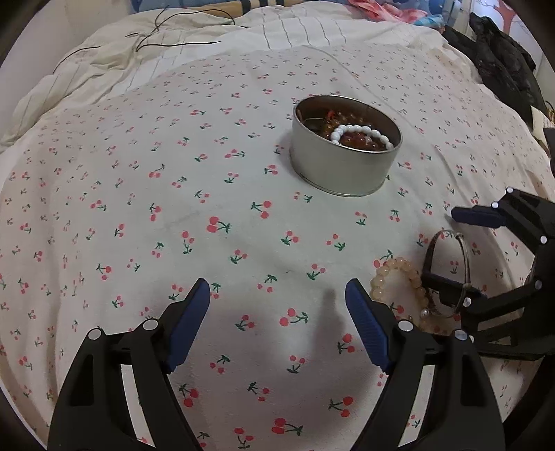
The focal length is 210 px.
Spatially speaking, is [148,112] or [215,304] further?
[148,112]

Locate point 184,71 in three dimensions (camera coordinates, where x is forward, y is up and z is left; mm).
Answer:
(312, 303, 180)

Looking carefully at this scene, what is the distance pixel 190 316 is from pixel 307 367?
0.080m

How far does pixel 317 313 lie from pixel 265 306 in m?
0.036

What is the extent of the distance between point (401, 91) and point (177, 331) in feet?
1.334

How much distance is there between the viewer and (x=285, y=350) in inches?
4.72

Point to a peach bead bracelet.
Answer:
(395, 277)

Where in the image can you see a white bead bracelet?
(360, 130)

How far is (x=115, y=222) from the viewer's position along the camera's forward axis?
6.50 inches

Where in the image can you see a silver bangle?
(466, 256)

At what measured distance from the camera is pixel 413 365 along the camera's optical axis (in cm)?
4.9

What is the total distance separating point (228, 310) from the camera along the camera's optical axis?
13.6 centimetres

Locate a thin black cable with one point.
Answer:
[179,44]

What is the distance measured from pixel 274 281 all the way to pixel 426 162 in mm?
201

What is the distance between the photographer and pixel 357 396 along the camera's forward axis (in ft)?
0.311

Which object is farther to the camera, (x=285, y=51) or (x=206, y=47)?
(x=206, y=47)

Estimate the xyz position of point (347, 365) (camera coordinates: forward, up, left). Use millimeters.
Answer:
(110, -89, -46)

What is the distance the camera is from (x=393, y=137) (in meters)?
0.164

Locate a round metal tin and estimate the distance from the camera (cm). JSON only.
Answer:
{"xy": [340, 170], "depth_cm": 15.2}

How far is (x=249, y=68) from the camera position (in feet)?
0.953

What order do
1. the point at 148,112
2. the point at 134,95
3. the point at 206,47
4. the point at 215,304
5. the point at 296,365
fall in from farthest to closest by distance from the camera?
the point at 206,47 → the point at 134,95 → the point at 148,112 → the point at 215,304 → the point at 296,365

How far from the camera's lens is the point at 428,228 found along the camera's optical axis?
6.06 inches

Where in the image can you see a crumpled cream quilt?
(103, 69)
